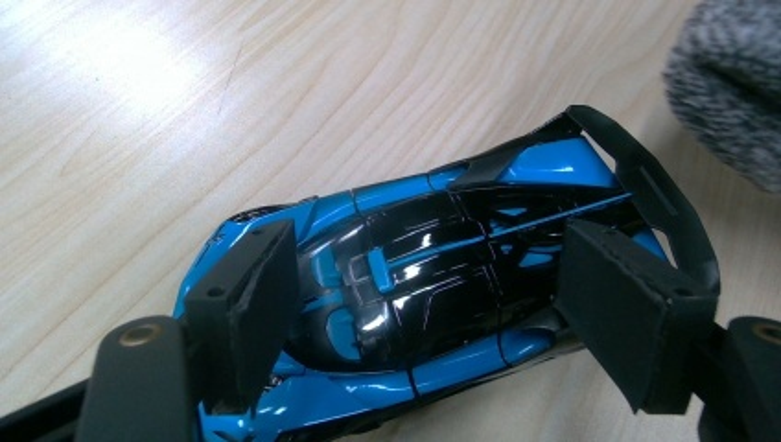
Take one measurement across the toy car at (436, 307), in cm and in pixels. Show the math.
Real size ≈ 5.8 cm
Edge pixels: (396, 181), (462, 389)
Size in the image = sqrt((462 - 396)^2 + (389 - 181)^2) = 218 px
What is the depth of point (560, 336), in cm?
9.3
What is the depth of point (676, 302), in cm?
6.1
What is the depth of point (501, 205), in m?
0.10
